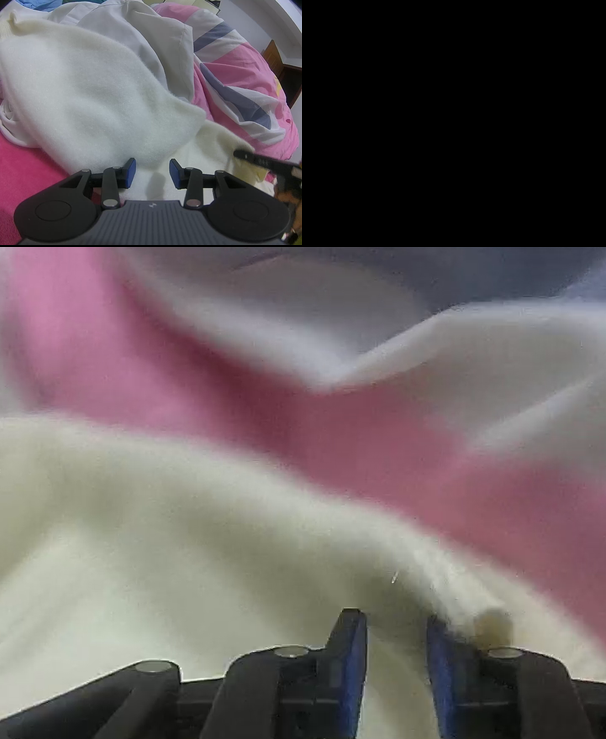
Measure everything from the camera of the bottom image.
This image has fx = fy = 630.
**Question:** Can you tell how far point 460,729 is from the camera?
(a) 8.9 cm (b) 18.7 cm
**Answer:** (a)

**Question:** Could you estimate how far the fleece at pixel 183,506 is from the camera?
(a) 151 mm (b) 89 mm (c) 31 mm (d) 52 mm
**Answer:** (a)

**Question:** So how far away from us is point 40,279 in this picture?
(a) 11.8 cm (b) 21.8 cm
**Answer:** (b)

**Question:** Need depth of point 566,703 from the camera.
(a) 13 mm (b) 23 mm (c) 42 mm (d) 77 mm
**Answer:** (d)

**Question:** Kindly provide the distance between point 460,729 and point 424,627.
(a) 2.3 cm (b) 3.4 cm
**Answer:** (b)

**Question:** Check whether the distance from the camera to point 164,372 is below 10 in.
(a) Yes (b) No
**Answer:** (a)

